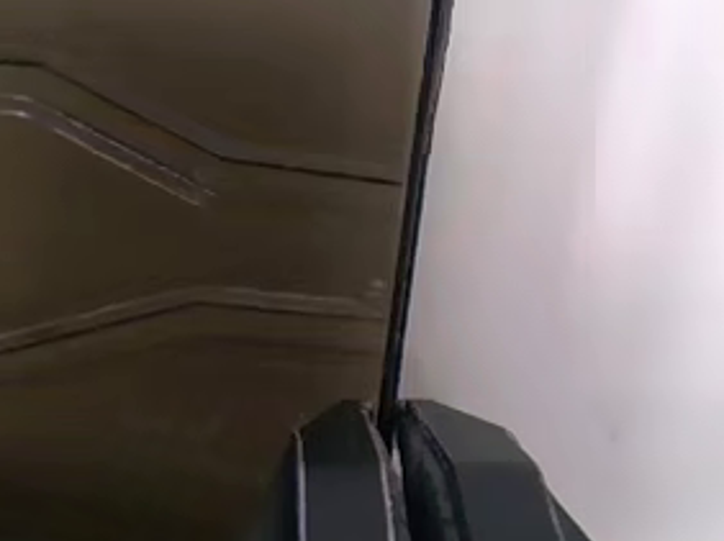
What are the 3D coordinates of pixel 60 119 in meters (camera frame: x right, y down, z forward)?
(-0.033, -0.017, 0.110)

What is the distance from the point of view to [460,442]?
0.080 metres

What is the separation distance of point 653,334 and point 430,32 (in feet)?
0.133

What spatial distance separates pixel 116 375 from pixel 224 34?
38 mm

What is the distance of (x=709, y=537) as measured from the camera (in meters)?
0.110

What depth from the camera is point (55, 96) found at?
0.362 ft

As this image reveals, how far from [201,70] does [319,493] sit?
0.176 feet

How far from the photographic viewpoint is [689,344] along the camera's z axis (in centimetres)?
11.4

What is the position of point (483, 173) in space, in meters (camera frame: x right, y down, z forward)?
(0.013, -0.011, 0.118)

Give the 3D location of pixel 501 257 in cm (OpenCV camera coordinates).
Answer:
(1.5, -0.1, 11.7)

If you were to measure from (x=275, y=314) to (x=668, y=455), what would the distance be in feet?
0.147

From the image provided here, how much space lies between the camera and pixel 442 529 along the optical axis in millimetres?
71

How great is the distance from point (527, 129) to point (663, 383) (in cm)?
3.2

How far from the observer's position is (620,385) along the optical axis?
0.372 feet

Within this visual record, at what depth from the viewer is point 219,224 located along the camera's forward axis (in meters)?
0.107

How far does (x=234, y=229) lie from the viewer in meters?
0.107

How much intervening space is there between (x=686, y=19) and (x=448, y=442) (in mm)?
66

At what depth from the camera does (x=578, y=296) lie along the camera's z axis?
11.6 cm
